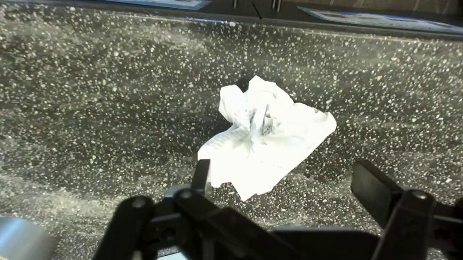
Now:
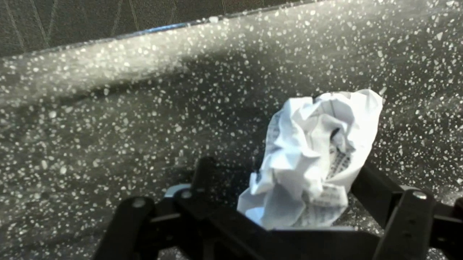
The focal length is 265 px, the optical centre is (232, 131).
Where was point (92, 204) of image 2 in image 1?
[126, 114]
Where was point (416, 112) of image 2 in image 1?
[347, 121]
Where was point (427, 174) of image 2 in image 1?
[340, 160]
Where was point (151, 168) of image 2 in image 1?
[168, 104]
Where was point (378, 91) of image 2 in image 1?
[326, 101]
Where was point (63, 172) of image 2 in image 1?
[114, 90]
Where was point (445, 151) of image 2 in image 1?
[357, 150]
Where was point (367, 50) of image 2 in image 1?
[327, 73]
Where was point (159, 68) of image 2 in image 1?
[189, 45]
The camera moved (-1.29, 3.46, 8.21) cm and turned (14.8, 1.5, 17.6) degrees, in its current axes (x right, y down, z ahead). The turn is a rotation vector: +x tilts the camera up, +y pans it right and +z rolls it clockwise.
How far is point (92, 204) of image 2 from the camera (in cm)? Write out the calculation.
Same point in image 1: (126, 114)
Lens distortion: small
Corrected for the turn = (126, 114) rotated by (-14.8, -1.5, -17.6) degrees = (125, 218)
Shift in x = 125 - 92 = 33 px
Pixels from centre = 125 - 232 = -107 px
Depth = (focal length × move right - pixels from centre × move ahead) / shift = (265 × (-1.29) - (-107) × 8.21) / 33 = (-341.85 - (-878.47)) / 33 = 536.62 / 33 = 16.3 cm
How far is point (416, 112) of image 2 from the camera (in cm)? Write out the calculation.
Same point in image 1: (347, 121)
Lens distortion: small
Corrected for the turn = (347, 121) rotated by (-14.8, -1.5, -17.6) degrees = (342, 155)
Shift in x = 342 - 416 = -74 px
Pixels from centre = 342 - 232 = 110 px
Depth = (focal length × move right - pixels from centre × move ahead) / shift = (265 × (-1.29) - 110 × 8.21) / (-74) = (-341.85 - 903.1) / (-74) = -1244.95 / (-74) = 16.8 cm
